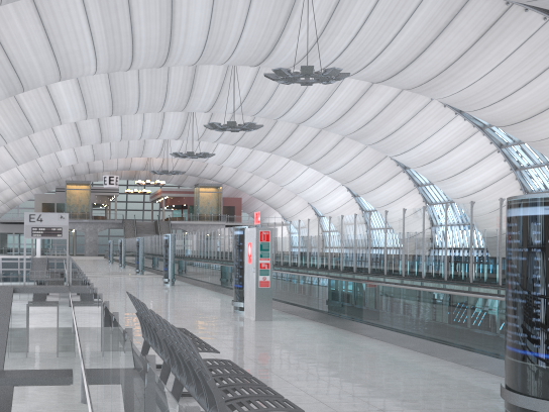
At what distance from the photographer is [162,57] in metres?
48.3

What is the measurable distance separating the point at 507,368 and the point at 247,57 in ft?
143

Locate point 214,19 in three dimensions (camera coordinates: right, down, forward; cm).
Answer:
(-302, -930, 4508)

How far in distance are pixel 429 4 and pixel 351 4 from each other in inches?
152

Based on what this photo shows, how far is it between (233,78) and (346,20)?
18.4m

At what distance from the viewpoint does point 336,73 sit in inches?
1607

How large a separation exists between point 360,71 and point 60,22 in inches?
701

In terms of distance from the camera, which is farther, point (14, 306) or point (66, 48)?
point (14, 306)

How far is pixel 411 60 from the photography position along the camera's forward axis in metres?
49.5

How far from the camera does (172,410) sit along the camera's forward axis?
221 centimetres

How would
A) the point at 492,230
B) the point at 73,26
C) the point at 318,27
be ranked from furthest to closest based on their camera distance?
the point at 318,27
the point at 73,26
the point at 492,230

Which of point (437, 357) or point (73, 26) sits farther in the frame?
point (73, 26)

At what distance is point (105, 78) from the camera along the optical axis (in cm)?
6087

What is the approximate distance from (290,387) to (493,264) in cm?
579

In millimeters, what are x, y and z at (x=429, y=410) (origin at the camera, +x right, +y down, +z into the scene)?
(1372, 1815, 7954)

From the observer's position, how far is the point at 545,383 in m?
7.11

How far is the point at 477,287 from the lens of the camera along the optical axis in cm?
1374

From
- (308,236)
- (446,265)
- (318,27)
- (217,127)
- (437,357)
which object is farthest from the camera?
(217,127)

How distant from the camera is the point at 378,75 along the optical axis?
52.2 meters

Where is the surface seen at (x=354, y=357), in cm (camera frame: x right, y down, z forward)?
(104, 198, 1167)

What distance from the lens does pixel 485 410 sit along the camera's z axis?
800cm

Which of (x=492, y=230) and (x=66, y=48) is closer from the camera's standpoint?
(x=492, y=230)

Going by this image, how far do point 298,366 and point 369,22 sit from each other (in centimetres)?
3765
